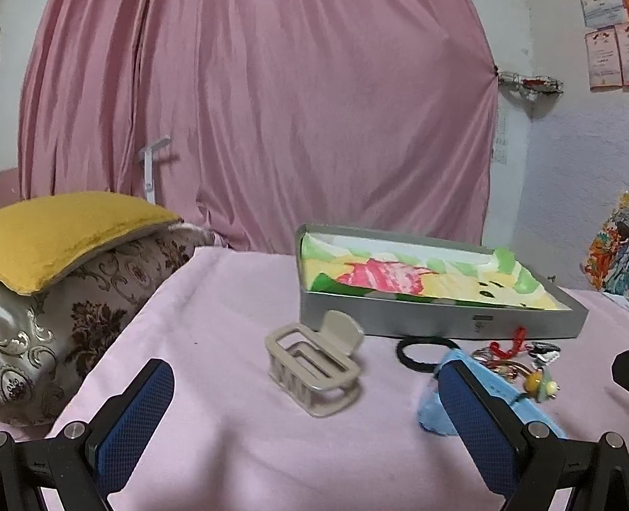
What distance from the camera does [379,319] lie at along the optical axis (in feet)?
0.825

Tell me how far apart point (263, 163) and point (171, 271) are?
27.94 inches

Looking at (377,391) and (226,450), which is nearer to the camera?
(226,450)

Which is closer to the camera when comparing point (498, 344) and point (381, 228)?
point (498, 344)

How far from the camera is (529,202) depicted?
1254 millimetres

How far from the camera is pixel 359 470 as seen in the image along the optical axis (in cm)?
13.5

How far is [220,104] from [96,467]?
1.382 metres

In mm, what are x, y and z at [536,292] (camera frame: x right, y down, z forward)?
(322, 48, 378)

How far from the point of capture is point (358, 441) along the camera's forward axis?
15.5 centimetres

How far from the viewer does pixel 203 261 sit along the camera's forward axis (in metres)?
0.367

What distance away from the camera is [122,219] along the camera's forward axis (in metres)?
0.608

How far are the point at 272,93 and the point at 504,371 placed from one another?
1.291 meters

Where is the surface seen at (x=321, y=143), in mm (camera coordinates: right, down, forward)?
(30, -469, 1274)

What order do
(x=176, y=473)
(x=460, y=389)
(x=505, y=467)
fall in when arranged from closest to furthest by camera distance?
1. (x=505, y=467)
2. (x=460, y=389)
3. (x=176, y=473)

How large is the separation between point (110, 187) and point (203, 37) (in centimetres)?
81.2

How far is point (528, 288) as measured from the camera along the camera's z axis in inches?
15.58

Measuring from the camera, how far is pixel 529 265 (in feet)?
4.082

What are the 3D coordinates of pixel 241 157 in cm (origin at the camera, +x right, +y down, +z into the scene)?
(-30.6, -41.9, 128.1)

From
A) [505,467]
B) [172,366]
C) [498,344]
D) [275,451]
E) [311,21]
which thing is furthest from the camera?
[311,21]

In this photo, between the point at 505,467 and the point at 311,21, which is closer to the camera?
the point at 505,467

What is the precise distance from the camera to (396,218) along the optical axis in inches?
53.25

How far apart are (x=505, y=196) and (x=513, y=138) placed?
0.296m

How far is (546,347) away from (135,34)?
1643mm
